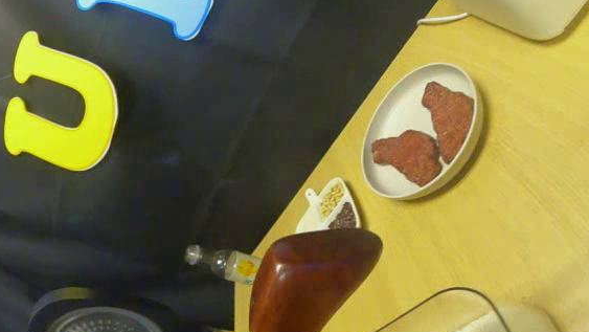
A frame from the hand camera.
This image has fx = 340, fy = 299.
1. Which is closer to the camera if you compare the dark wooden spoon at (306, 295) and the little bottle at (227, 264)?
the dark wooden spoon
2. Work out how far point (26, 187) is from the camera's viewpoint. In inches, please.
~27 in
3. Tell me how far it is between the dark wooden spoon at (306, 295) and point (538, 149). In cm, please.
~30 cm
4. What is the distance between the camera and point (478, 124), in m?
~0.33 m
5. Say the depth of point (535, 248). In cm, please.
~23 cm
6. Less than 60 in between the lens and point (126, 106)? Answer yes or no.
yes
